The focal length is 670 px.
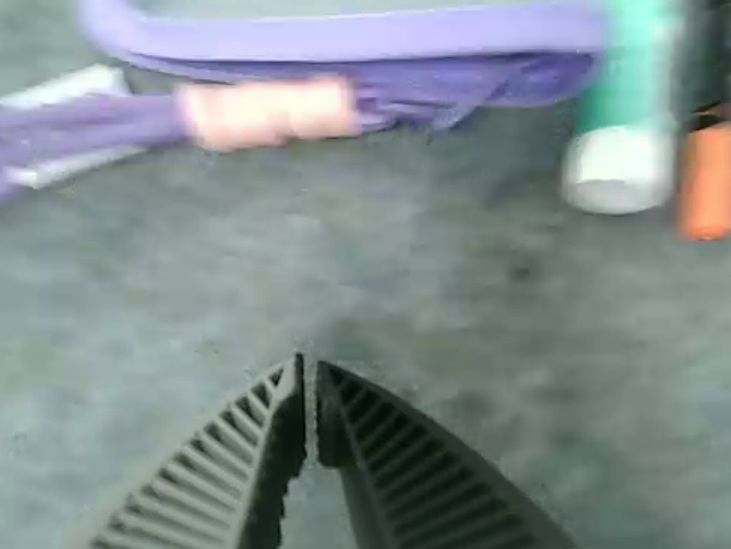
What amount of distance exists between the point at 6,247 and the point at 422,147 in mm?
106

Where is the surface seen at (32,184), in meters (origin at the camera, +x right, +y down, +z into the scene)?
(-0.084, -0.023, 0.170)

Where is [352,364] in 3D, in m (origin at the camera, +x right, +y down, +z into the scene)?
(-0.003, 0.020, 0.154)

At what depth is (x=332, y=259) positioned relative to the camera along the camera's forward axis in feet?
0.523

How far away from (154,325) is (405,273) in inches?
2.38

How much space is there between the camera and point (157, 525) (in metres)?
0.087

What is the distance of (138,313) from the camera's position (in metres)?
0.160

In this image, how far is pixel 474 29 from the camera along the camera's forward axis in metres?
0.140

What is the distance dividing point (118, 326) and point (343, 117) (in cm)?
7.2

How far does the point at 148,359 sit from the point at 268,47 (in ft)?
0.252

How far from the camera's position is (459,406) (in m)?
0.149

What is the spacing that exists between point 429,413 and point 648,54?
92mm

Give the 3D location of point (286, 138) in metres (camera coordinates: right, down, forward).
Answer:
(-0.019, -0.033, 0.162)

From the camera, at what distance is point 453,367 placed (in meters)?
0.151

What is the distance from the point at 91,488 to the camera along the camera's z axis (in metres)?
0.152

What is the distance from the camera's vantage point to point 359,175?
16.4cm

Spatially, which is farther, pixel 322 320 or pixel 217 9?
pixel 217 9

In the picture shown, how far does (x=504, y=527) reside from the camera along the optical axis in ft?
0.287

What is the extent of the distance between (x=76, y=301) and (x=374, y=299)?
2.82 inches
